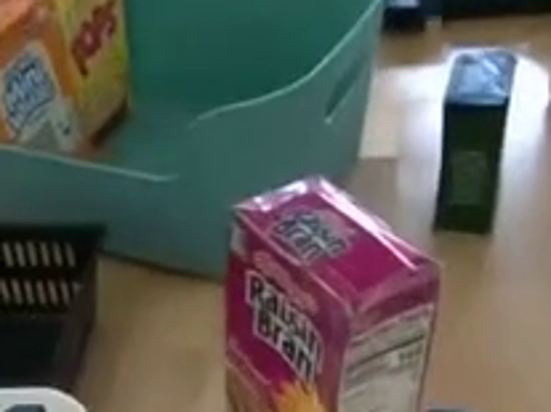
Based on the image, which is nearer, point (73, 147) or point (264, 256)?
point (264, 256)

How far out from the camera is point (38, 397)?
0.301 meters

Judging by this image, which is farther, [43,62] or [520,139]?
[520,139]

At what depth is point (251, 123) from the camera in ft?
1.276

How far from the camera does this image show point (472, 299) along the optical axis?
0.451 metres

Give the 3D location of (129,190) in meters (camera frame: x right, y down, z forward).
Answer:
(-0.074, -0.008, 0.429)

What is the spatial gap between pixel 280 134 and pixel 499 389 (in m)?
0.153

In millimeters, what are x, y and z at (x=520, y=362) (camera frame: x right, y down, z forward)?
(112, 74, 416)

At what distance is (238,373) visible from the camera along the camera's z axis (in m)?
0.351

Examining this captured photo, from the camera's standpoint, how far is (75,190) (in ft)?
1.468

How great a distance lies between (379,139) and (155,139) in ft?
0.481

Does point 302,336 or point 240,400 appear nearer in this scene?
point 302,336

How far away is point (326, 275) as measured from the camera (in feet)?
0.925

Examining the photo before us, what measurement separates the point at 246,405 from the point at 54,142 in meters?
0.236

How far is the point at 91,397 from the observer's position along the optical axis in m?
0.408

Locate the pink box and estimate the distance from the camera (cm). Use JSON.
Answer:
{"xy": [328, 352], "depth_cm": 28.7}

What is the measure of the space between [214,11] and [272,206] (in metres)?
0.280

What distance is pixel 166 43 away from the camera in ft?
1.917
